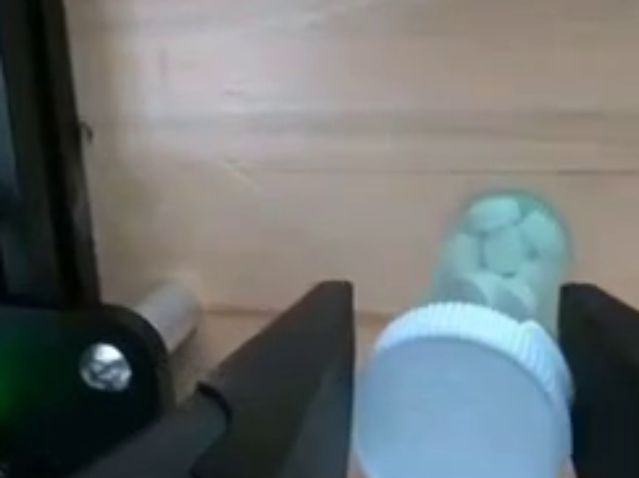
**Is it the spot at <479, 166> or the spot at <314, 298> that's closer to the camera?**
The spot at <314, 298>

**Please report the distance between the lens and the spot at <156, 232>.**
18.1 centimetres

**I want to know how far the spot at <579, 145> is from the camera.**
14.8 centimetres

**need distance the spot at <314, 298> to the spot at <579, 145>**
7.2 centimetres

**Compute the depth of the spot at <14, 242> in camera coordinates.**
16.7 centimetres

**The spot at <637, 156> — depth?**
14.5 centimetres

